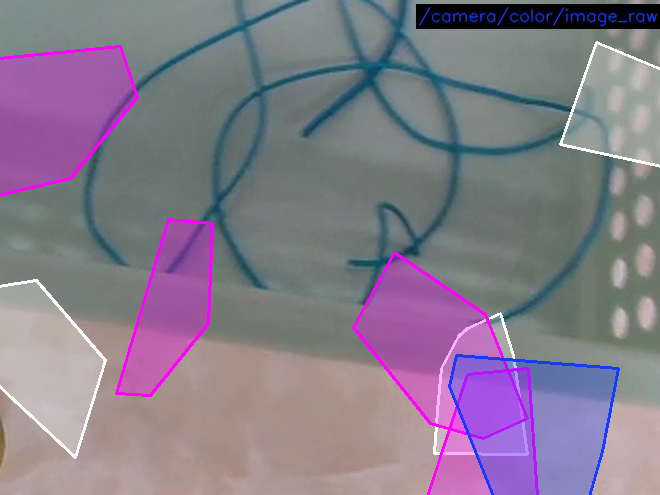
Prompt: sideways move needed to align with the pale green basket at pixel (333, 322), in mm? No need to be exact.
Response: My estimate is 6 millimeters left.

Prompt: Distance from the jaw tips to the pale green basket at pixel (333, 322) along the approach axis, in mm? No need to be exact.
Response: Close to 44 millimeters.

